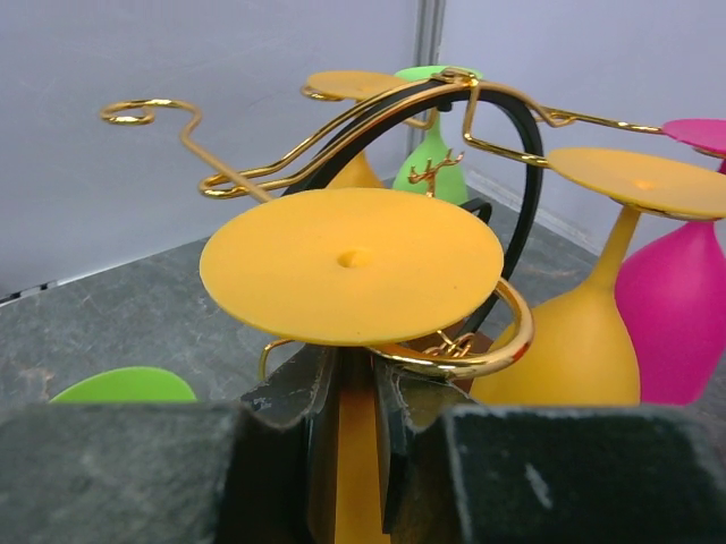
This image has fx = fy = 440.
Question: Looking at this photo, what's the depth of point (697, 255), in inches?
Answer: 10.4 inches

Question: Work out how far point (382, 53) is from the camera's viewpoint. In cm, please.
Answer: 72.5 centimetres

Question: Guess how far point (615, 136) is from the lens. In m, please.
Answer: 0.541 metres

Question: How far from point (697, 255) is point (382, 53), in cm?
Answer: 60.3 centimetres

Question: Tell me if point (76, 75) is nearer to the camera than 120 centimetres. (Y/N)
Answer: Y

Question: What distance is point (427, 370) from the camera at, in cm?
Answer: 9.4 centimetres

